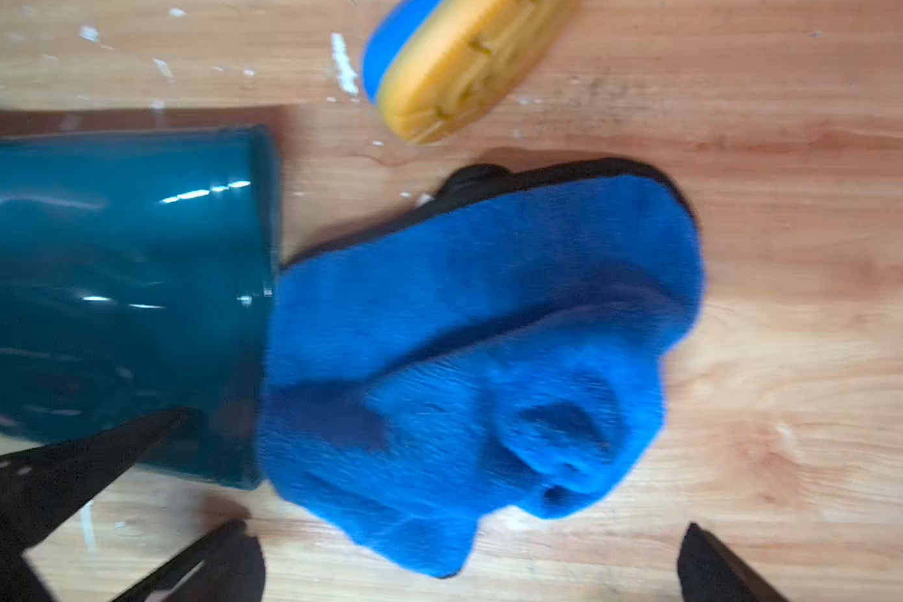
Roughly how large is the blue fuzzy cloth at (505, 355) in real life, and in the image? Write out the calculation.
Physical size ~ 20.4 cm
Opposite edges: (262, 467), (701, 266)
Size in the image = sqrt((701 - 262)**2 + (467 - 266)**2) = 483 px
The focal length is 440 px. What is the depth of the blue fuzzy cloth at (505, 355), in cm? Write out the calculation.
Distance from the camera = focal length * physical size / size in the image = 440 * 20.4 / 483 = 18.6 cm
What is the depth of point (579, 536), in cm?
22.8
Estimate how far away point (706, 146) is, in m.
0.203
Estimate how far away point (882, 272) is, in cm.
20.0
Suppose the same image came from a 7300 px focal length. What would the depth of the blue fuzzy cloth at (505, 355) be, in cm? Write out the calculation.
Distance from the camera = focal length * physical size / size in the image = 7300 * 20.4 / 483 = 308.3 cm
